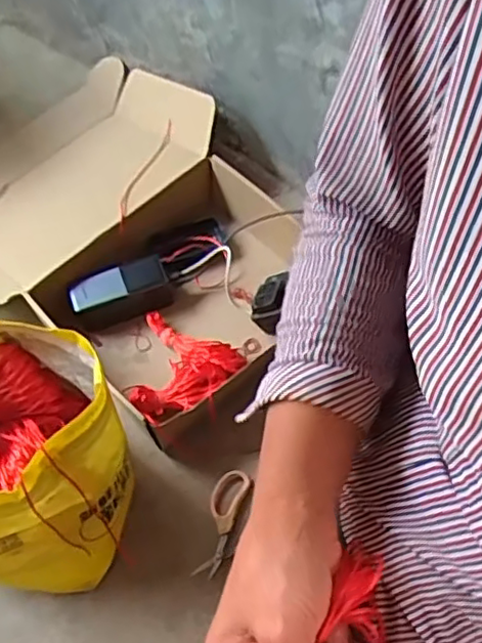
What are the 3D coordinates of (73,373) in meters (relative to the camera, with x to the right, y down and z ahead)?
(-0.167, 0.060, 0.657)

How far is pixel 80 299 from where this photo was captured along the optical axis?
87.1cm

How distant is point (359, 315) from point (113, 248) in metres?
0.58

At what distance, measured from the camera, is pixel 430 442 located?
0.37 metres

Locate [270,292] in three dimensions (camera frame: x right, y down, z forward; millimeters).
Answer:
(38, -24, 837)

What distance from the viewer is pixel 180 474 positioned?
78.9cm

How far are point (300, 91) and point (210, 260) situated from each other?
222 mm

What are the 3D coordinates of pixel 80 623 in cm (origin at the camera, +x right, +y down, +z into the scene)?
(-18.6, 34.8, 68.4)

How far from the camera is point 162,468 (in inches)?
31.24

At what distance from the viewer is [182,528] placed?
76.4cm

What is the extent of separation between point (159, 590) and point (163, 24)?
0.72 meters

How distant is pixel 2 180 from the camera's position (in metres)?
1.04

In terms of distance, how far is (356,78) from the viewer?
13.43 inches

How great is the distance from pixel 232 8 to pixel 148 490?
0.57m

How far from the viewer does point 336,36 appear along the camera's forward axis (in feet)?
2.52

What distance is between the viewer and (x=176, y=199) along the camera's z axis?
921 millimetres

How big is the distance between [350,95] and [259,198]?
560mm

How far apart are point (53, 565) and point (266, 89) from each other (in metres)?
0.63
